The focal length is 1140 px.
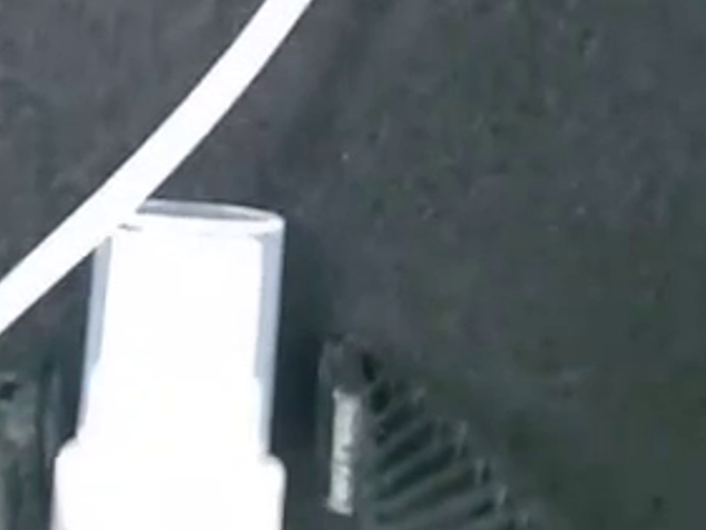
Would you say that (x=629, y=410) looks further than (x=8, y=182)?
Yes

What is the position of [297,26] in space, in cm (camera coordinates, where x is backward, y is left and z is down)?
(-10.5, 0.5, -2.2)

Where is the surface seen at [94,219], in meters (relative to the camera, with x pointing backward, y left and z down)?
(-0.104, 0.024, -0.004)

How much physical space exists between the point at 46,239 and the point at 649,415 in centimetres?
6.4

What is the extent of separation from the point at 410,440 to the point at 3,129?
1.85 inches

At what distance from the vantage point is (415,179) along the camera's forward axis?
0.112 metres

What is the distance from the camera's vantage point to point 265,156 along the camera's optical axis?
0.107 m

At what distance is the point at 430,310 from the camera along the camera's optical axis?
11.5 cm

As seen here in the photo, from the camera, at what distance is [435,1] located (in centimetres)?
10.8

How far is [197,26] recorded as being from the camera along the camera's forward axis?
103 mm

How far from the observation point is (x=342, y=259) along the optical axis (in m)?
0.112

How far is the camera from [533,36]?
4.39 inches

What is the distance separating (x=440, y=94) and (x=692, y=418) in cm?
4.4

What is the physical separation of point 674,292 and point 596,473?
2.0 centimetres

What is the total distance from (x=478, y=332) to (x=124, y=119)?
0.041 m

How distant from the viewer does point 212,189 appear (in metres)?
0.107

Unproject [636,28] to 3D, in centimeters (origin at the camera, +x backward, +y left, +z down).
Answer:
(-11.4, -2.7, -2.3)

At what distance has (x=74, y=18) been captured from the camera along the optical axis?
10.0 centimetres
